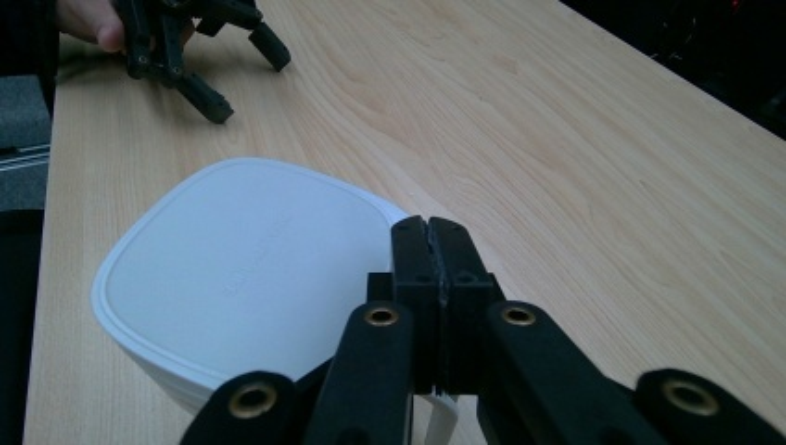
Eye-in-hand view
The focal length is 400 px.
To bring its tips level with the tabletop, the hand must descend 0.125 m.
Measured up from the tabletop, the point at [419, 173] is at 0.000 m.
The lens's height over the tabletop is 0.214 m.
